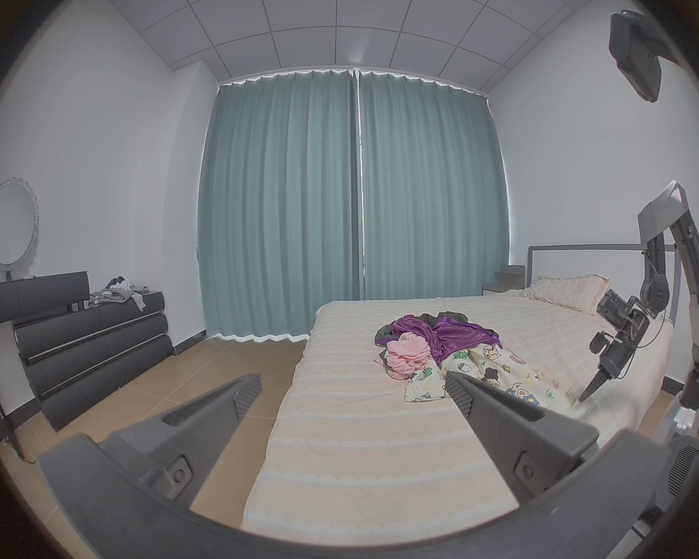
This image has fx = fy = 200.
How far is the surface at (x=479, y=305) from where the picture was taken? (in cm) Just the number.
117.3

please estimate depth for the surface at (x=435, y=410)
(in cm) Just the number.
34.4

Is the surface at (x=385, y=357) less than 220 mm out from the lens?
no

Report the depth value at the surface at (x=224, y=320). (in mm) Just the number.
1746

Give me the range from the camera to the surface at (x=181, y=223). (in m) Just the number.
1.385

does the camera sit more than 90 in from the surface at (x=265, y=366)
no

